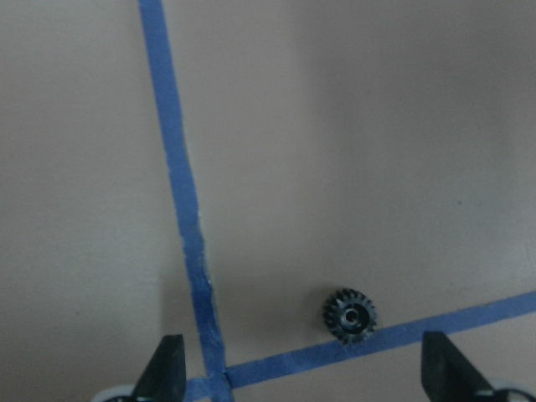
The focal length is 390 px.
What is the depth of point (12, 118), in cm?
16.0
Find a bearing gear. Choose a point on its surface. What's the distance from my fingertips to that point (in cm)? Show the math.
Where the fingertips would meet: at (300, 341), depth ≈ 16.0 cm
Bearing gear: at (348, 310), depth ≈ 17.0 cm
Ahead = object depth - fingertip depth = 17.0 - 16.0 = 1.0 cm
Right of the fingertips ≈ 2.2 cm
Down from the fingertips ≈ -1.0 cm
Straight-line distance = √(ahead² + right² + down²) = √(1.0² + 2.2² + (-1.0)²) = 2.6 cm
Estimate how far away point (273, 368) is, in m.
0.171
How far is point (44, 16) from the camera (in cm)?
16.2
